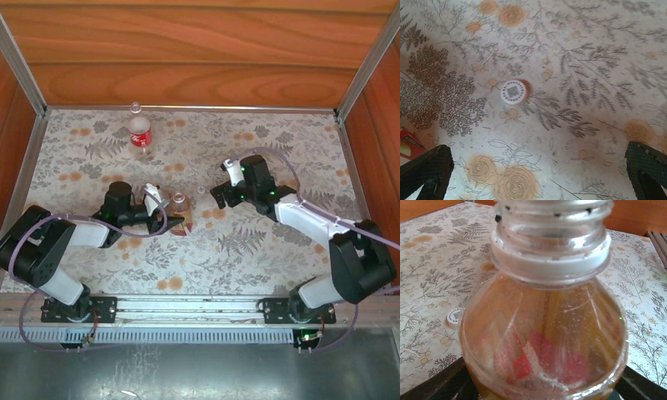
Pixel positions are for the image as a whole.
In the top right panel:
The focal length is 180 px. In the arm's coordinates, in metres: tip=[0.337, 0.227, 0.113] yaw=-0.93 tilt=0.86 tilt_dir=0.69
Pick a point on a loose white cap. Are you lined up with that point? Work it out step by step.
Loose white cap: at (514, 92)
Where the gripper would land if it went straight down: (544, 159)
Gap right in the image ≈ -0.032 m
Gap up in the image ≈ 0.071 m
Image right, in the arm's axes = (cos(yaw), sin(yaw)) = (cos(-0.93), sin(-0.93)) = (0.598, -0.802)
Image up, in the arm's axes = (-sin(yaw), cos(yaw)) = (0.802, 0.598)
Move = gap right · image right + gap up · image up = -0.032 · (0.598, -0.802) + 0.071 · (0.802, 0.598) = (0.038, 0.068) m
Target = tip + move = (0.337, 0.227) + (0.038, 0.068) = (0.375, 0.295) m
Length of the move = √(0.038² + 0.068²) = 0.078 m
Lined up (within 0.02 m)? 0.078 ≥ 0.02, so no
